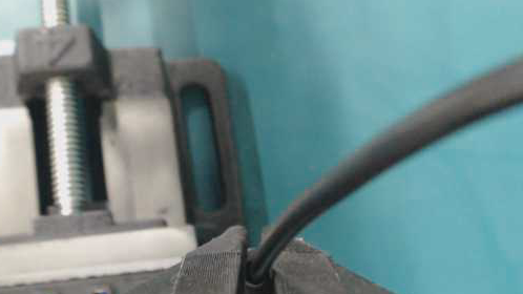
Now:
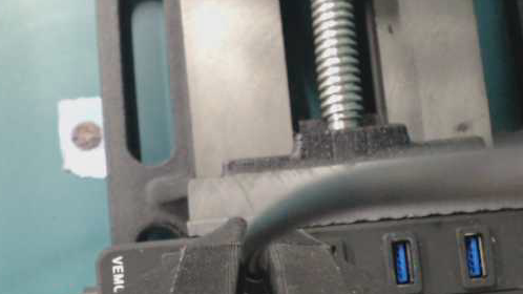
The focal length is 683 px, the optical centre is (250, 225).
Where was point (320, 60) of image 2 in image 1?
[54, 164]
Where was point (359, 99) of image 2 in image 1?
[83, 193]
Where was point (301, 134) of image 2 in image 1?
[37, 218]
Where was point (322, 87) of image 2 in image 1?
[54, 184]
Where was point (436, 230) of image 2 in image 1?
[126, 283]
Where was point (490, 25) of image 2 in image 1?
[201, 136]
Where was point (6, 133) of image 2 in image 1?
out of view
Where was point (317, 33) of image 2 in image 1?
[53, 145]
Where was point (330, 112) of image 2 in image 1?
[59, 202]
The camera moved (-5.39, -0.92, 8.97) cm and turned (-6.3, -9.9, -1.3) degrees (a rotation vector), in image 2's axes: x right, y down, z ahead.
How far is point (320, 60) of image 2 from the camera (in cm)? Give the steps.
Same point in image 1: (54, 164)
Lens distortion: small
Without the rotation = (54, 164) rotated by (6.3, 9.9, 1.3) degrees = (177, 87)
Shift in x = 177 - 320 = -143 px
Pixels from centre = 177 - 250 = -73 px
Depth = (focal length * move right - pixels from centre * move ahead) / shift = (683 * (-5.39) - (-73) * 8.97) / (-143) = (-3681.37 - (-654.81)) / (-143) = -3026.56 / (-143) = 21.2 cm
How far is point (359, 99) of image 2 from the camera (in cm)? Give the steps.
Same point in image 1: (83, 193)
Lens distortion: small
Without the rotation = (83, 193) rotated by (6.3, 9.9, 1.3) degrees = (205, 116)
Shift in x = 205 - 359 = -154 px
Pixels from centre = 205 - 250 = -45 px
Depth = (focal length * move right - pixels from centre * move ahead) / shift = (683 * (-5.39) - (-45) * 8.97) / (-154) = (-3681.37 - (-403.65)) / (-154) = -3277.72 / (-154) = 21.3 cm
